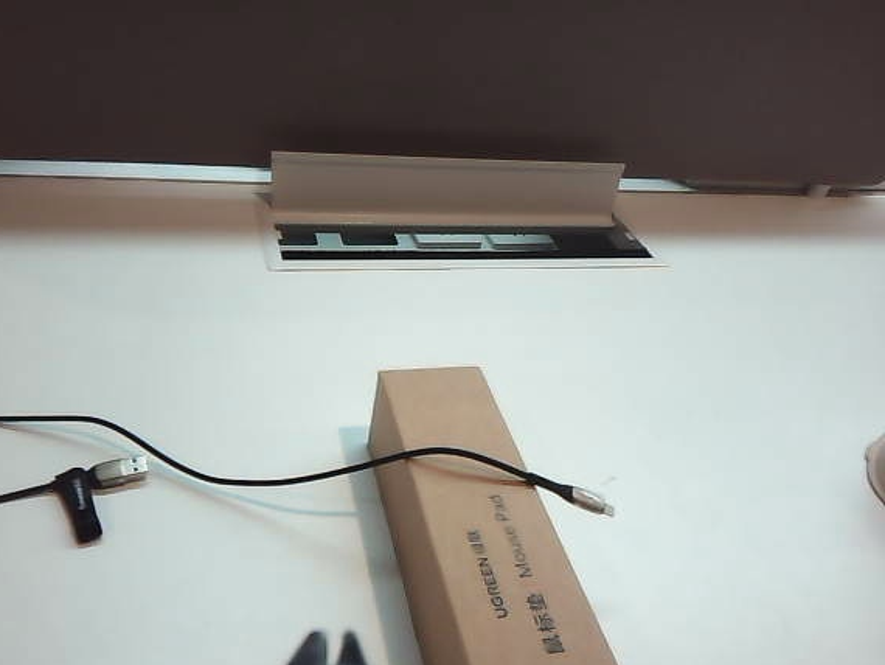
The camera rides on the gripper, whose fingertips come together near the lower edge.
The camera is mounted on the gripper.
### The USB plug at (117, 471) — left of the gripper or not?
yes

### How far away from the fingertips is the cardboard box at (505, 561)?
24.9 centimeters

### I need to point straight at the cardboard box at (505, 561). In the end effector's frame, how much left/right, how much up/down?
right 5.6 centimeters; down 15.9 centimeters

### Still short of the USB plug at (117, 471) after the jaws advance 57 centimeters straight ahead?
no

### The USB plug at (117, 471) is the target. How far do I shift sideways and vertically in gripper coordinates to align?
left 15.8 centimeters; down 16.8 centimeters

